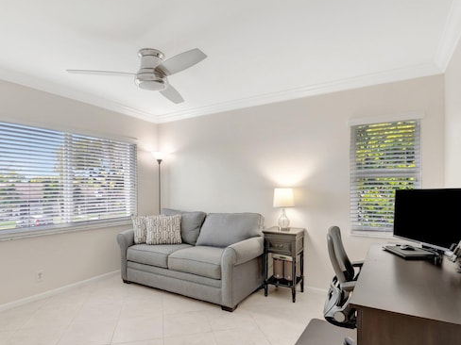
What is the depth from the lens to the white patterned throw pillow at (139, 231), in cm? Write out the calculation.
Opposite edges: (139, 216), (139, 244)
Physical size across the view ≈ 39.9 cm
Size in pixels = 244 - 216 = 28 px
Focal length ≈ 270 px
Distance from the camera = focal length * physical size / size in pixels = 270 * 39.9 / 28 = 384.8 cm
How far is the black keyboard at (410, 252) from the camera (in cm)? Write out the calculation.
Opposite edges: (383, 250), (437, 254)
Physical size across the view ≈ 39.1 cm
Size in pixels = sqrt((437 - 383)^2 + (254 - 250)^2) = 54 px
Distance from the camera = focal length * physical size / size in pixels = 270 * 39.1 / 54 = 195.5 cm
